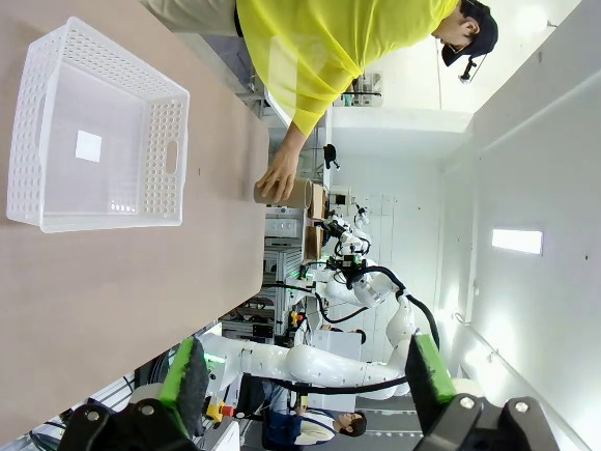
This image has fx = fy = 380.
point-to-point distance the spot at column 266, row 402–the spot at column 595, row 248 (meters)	2.7
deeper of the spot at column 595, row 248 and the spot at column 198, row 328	spot at column 595, row 248
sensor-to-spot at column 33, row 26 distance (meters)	0.3
